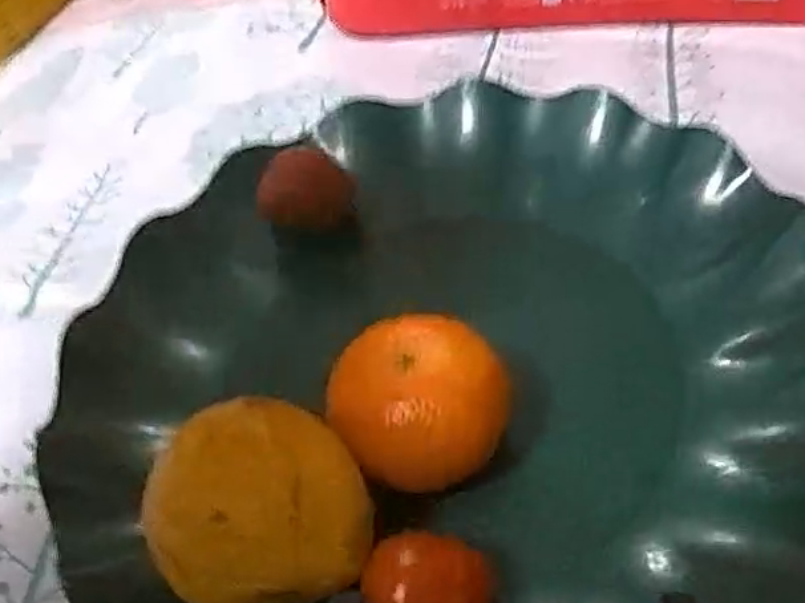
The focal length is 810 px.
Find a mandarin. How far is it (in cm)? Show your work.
Pixel: (416, 396)
Opposite edges: (368, 328), (474, 473)
Size in the image = sqrt((474 - 368)**2 + (473 - 328)**2) = 180 px
Real size ~ 4.4 cm
Distance from the camera = focal length * real size / size in the image = 810 * 4.4 / 180 = 19.8 cm
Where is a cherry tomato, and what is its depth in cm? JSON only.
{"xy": [424, 589], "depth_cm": 17.7}
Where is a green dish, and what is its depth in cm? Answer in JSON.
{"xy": [675, 319], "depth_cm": 24.1}
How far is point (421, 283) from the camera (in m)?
0.26
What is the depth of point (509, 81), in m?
0.34
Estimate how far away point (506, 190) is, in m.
0.28
